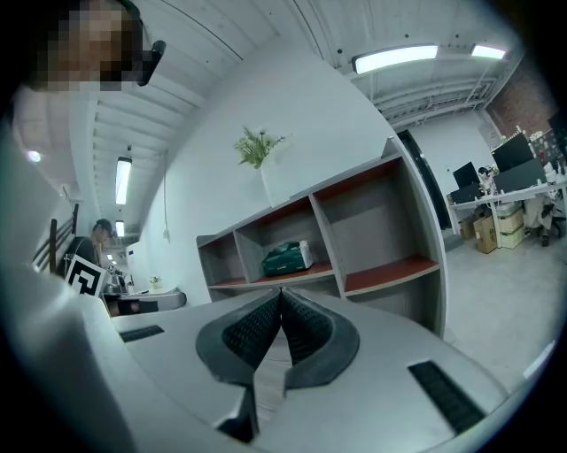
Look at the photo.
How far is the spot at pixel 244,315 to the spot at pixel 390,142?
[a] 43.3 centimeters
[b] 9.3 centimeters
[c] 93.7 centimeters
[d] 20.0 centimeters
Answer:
[a] 43.3 centimeters
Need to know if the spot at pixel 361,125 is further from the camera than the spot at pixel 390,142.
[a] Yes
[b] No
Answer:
[a] Yes
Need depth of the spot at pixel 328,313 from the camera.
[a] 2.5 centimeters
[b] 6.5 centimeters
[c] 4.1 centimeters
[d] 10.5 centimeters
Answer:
[b] 6.5 centimeters
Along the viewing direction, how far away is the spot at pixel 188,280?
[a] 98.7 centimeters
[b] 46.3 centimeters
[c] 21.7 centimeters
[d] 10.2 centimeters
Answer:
[a] 98.7 centimeters
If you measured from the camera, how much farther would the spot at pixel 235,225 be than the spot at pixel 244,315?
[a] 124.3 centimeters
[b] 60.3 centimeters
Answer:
[b] 60.3 centimeters
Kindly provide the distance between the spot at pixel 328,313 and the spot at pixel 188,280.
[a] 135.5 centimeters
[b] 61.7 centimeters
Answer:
[a] 135.5 centimeters
